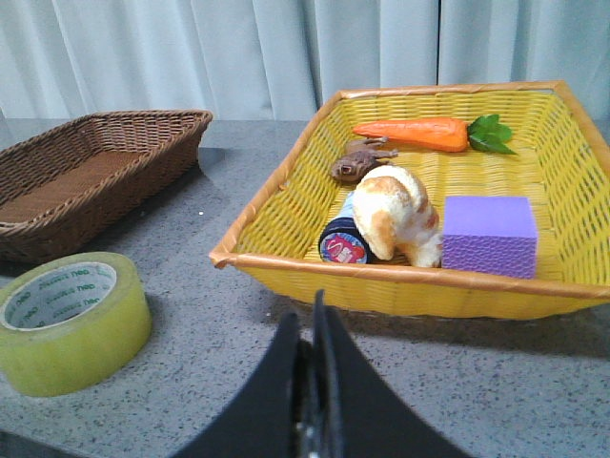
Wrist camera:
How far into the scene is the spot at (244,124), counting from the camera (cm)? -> Its depth is about 83 cm.
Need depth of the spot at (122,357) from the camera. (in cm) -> Depth: 34 cm.
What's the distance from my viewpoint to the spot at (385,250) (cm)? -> Roughly 34 cm from the viewpoint.
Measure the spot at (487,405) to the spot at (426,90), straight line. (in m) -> Around 0.43 m, point to point.
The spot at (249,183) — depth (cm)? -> Approximately 60 cm.
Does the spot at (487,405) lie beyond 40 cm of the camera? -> nope
